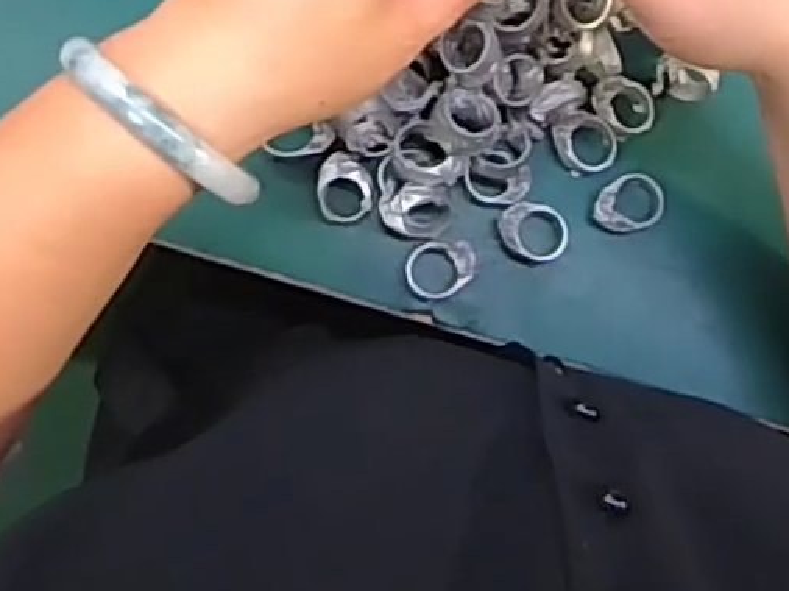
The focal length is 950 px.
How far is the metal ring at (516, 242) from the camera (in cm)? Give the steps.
Edges: (497, 232), (569, 232)
Real size ≈ 3.1 cm
Size in pixels = 569 − 497 = 72 px
Depth = focal length × real size ÷ size in pixels = 950 × 3.1 ÷ 72 = 40.9 cm
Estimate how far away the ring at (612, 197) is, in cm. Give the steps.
Edges: (592, 204), (665, 204)
Real size ≈ 3.2 cm
Size in pixels = 665 − 592 = 73 px
Depth = focal length × real size ÷ size in pixels = 950 × 3.2 ÷ 73 = 41.6 cm
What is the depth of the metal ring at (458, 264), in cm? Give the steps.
Edges: (403, 269), (475, 269)
Real size ≈ 3.1 cm
Size in pixels = 475 − 403 = 72 px
Depth = focal length × real size ÷ size in pixels = 950 × 3.1 ÷ 72 = 40.9 cm
